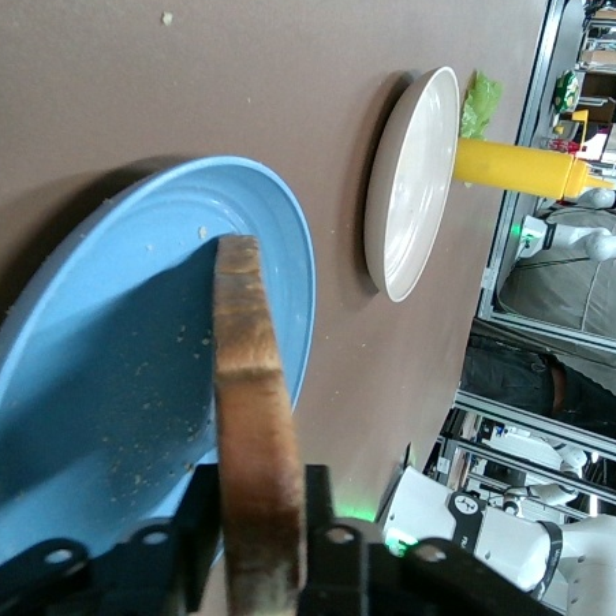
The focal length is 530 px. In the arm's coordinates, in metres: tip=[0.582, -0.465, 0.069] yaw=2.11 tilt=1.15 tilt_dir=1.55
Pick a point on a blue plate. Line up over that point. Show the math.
Blue plate: pixel (86, 430)
Going straight down, the gripper lands at: (93, 416)
Offset right in the picture: about -0.004 m
Offset up in the picture: about -0.003 m
Picture right, in the arm's axes = (cos(yaw), sin(yaw)) = (cos(2.11), sin(2.11)) = (-0.513, 0.858)
Picture up, in the arm's axes = (-sin(yaw), cos(yaw)) = (-0.858, -0.513)
Move = offset right * picture right + offset up * picture up = -0.004 * (-0.513, 0.858) + (-0.003) * (-0.858, -0.513) = (0.005, -0.002) m
Goal = tip + move = (0.582, -0.465) + (0.005, -0.002) = (0.587, -0.467) m
Length of the move = sqrt(0.005^2 + (-0.002)^2) = 0.005 m
Lined up before moving (within 0.02 m)? 0.005 < 0.02, so yes
